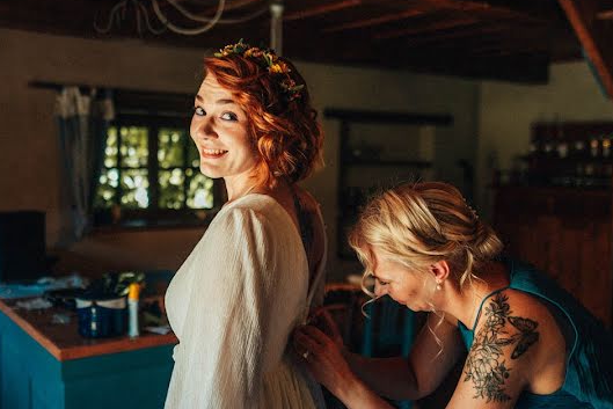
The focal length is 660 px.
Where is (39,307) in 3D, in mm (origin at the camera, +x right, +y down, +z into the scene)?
(-1245, 481, 2992)

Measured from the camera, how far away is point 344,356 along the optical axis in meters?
1.53

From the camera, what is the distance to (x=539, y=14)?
3.74 meters

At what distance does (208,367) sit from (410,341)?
266 cm

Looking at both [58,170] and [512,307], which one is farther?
[58,170]

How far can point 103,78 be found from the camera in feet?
15.7

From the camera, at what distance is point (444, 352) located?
1683mm

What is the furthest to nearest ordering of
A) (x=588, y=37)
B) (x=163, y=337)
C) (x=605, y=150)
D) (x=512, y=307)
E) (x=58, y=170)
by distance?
1. (x=605, y=150)
2. (x=58, y=170)
3. (x=588, y=37)
4. (x=163, y=337)
5. (x=512, y=307)

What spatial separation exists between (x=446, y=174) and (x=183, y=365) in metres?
6.14

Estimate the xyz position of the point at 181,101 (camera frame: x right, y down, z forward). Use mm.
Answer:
(-987, -811, 5158)

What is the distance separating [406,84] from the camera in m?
6.75

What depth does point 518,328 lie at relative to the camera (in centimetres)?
135

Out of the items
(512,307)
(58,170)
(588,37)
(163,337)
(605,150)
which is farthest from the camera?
(605,150)

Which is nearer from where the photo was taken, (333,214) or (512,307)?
(512,307)

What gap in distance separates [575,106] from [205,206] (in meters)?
3.71

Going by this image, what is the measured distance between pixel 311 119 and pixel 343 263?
4.93m

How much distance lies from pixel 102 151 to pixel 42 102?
531 millimetres

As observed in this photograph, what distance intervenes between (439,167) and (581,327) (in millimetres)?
5826

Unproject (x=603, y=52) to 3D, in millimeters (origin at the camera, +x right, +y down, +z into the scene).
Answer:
(1289, -662, 3026)

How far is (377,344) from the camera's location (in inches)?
149

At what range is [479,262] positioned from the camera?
1.42m

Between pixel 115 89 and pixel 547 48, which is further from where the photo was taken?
pixel 547 48

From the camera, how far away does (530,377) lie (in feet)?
4.45
